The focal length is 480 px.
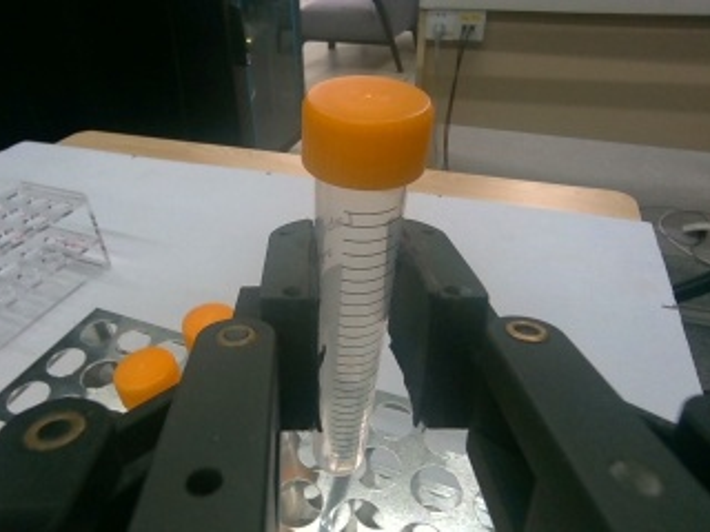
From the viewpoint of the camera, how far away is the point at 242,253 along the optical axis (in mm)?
438

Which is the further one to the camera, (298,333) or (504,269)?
(504,269)

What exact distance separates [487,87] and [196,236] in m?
1.342

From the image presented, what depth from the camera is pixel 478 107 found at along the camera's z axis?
1594 millimetres

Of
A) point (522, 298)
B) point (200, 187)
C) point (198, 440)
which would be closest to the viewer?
point (198, 440)

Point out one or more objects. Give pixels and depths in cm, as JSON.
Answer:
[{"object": "orange-capped tube", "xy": [360, 267], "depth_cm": 8.6}]

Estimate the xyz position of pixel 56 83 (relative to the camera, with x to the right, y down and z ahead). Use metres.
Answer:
(-0.865, -0.531, 1.329)

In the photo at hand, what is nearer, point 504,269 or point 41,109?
point 504,269

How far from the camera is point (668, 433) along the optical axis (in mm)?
65

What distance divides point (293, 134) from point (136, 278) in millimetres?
1925

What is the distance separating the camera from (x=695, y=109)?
1401 millimetres

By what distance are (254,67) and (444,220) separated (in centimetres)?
151.4

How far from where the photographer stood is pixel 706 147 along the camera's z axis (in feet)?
4.727

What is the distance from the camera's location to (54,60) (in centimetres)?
130.4

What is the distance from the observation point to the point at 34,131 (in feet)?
4.249

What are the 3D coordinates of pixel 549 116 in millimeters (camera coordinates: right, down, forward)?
(599, -465, 1540)

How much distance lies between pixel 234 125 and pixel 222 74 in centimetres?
17.6

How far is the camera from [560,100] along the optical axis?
4.939 ft
